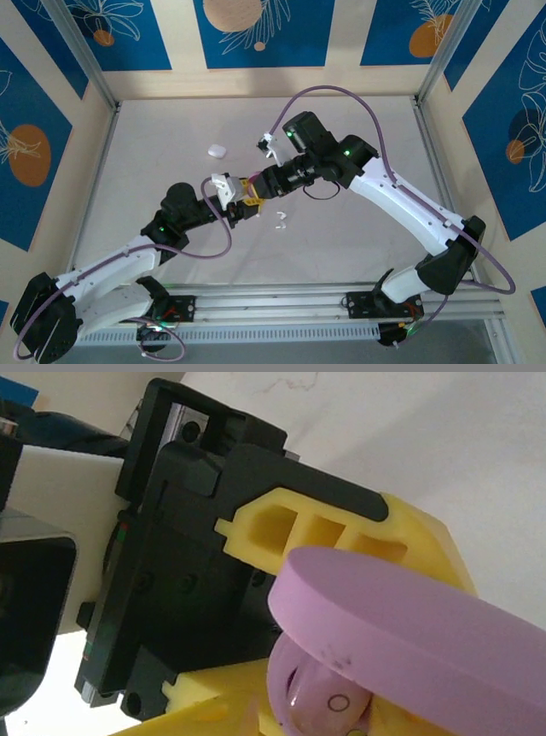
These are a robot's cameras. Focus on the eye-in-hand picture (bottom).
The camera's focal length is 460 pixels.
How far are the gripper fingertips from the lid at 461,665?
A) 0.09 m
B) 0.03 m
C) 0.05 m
C

